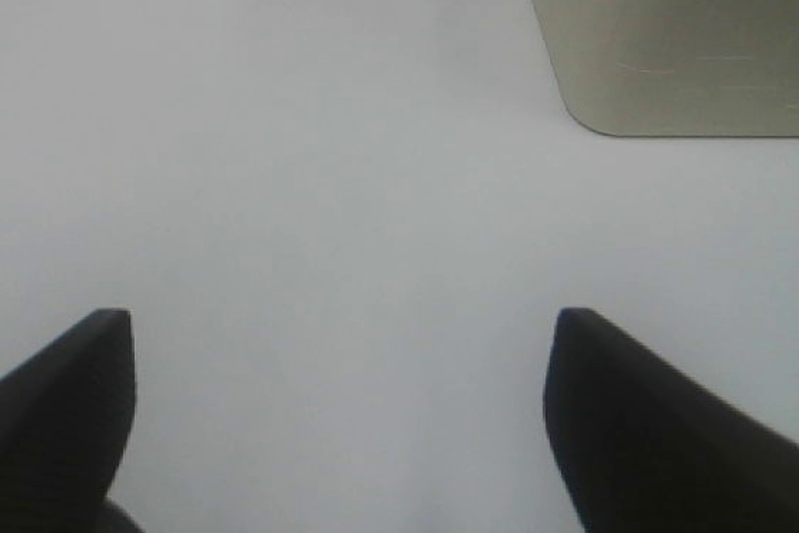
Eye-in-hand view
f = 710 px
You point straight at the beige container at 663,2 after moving 0.174 metres to the right and 0.022 metres up.
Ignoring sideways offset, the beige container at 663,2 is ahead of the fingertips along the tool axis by 0.279 metres.
